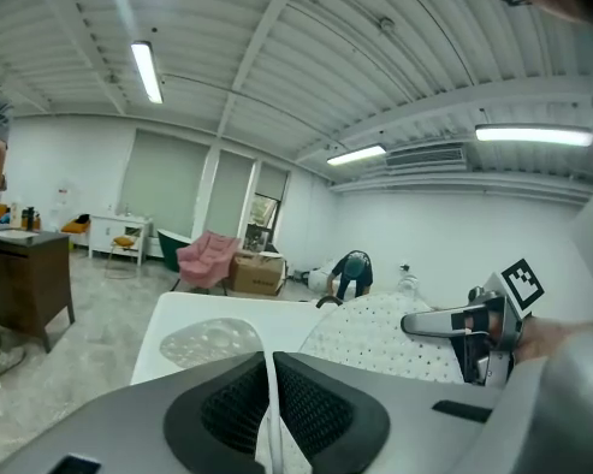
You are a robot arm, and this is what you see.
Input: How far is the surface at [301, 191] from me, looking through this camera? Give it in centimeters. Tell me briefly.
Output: The camera sees the surface at [301, 191] at a depth of 444.7 cm.
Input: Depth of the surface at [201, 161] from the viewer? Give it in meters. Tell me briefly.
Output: The range from the camera to the surface at [201, 161] is 3.403 m.
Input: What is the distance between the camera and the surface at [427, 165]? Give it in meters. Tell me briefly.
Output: The estimated depth of the surface at [427, 165] from the camera is 2.554 m.
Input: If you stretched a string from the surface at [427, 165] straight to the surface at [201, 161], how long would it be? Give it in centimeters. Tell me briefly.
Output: Between the surface at [427, 165] and the surface at [201, 161], the distance is 410.7 cm.
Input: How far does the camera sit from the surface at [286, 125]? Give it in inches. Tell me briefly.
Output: Measured from the camera, the surface at [286, 125] is 117.9 in away.
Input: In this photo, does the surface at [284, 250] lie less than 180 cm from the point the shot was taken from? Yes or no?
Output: no
